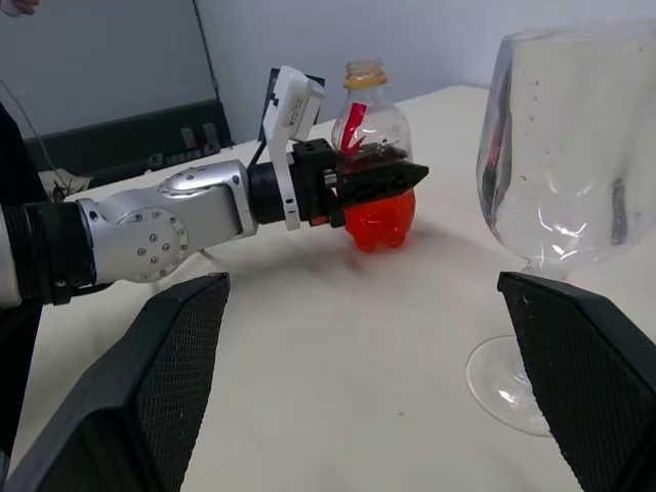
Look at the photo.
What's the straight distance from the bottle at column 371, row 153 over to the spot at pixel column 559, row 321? Looks like 24.1 centimeters.
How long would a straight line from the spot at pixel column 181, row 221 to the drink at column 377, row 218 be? Around 15.6 centimeters, point to point.
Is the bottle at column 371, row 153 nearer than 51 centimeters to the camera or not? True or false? True.
